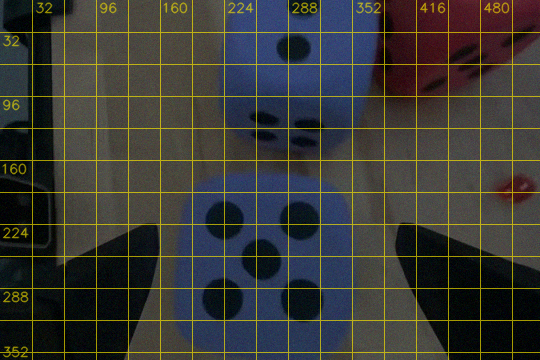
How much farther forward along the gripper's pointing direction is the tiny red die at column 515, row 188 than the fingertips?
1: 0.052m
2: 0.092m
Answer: 2
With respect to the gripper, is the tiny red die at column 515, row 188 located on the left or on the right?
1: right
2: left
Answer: 1
